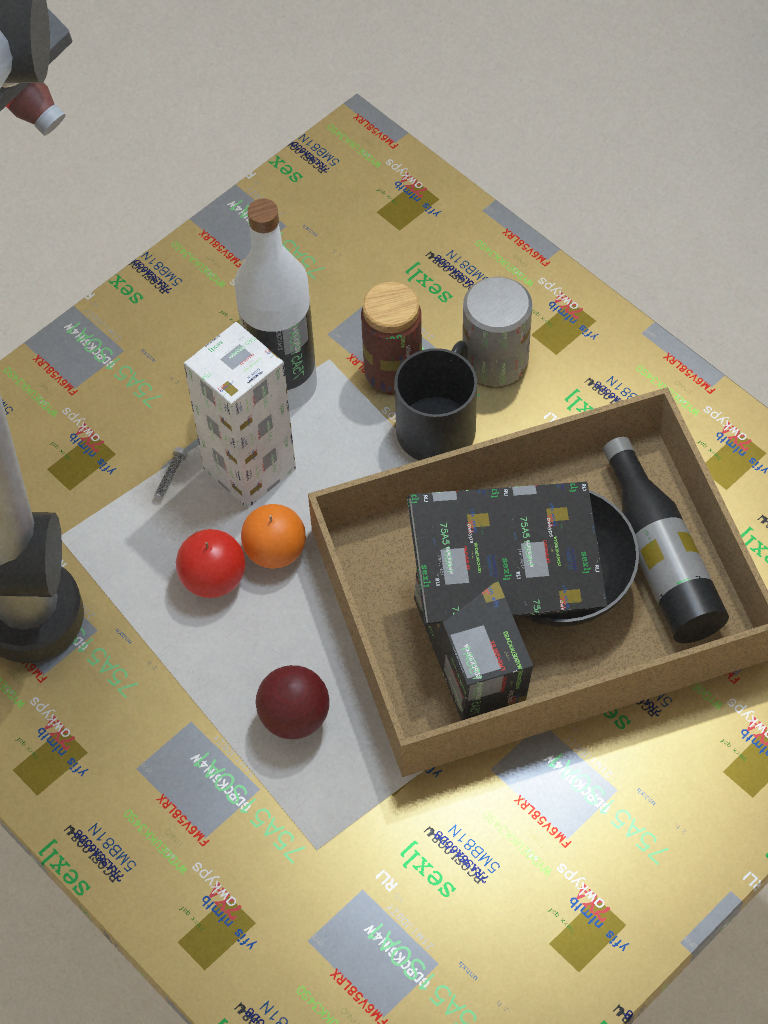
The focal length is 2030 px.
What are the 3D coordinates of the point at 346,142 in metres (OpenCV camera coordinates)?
(-0.045, -0.443, 2.433)

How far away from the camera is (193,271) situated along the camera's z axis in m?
2.340

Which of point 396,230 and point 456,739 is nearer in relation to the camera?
point 456,739

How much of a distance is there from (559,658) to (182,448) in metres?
0.470

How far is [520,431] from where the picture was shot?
6.982ft

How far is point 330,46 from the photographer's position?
3.610 metres

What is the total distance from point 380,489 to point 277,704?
10.74 inches

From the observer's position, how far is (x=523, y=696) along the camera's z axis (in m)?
2.021

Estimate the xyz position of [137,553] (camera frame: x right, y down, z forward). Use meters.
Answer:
(-0.261, 0.044, 2.151)

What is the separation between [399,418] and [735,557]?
38.3 cm

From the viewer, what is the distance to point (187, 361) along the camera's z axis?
79.79 inches

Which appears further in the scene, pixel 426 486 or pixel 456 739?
pixel 426 486

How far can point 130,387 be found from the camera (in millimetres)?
2260

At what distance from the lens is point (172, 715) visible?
205.5 cm

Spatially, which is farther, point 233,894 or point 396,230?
point 396,230

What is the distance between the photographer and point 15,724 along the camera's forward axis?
205.3 centimetres

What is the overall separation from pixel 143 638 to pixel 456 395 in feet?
1.428

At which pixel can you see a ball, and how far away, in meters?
[292, 702], 1.981 meters
